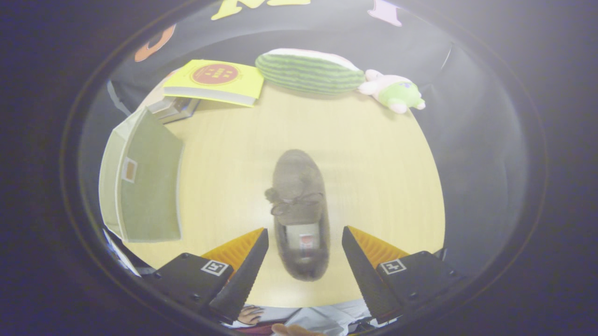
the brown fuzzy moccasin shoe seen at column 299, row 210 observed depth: 19 cm.
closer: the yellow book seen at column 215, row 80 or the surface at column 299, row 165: The surface at column 299, row 165.
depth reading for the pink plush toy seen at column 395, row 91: 26 cm.
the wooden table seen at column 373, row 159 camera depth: 32 cm.
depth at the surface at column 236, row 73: 30 cm.
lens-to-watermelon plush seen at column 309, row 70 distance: 27 cm.
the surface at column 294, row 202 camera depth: 19 cm.
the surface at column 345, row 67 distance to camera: 26 cm.
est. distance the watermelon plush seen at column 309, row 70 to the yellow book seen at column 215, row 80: 24 cm.
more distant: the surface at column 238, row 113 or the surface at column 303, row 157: The surface at column 238, row 113.
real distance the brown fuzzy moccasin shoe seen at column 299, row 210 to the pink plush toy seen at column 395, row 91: 37 cm.
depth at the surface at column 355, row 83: 31 cm.
